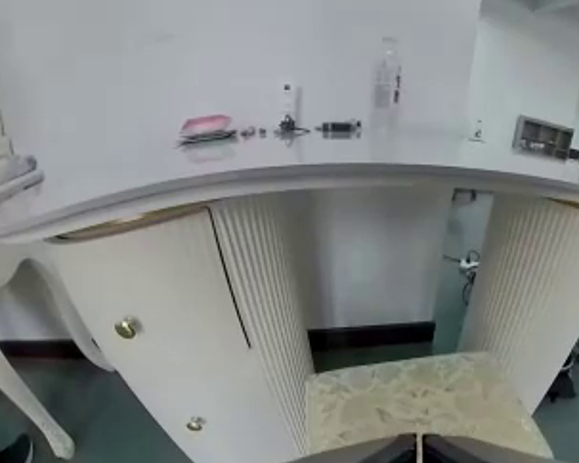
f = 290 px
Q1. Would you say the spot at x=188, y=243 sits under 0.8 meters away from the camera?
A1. yes

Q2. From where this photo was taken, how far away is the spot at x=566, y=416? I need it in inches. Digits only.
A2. 20.0

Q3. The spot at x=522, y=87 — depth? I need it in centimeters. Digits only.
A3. 244.5

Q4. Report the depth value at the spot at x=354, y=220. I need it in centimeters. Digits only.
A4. 72.3

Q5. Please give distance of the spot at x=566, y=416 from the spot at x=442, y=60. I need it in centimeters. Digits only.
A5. 111.5

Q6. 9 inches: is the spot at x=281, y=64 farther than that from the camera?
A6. yes

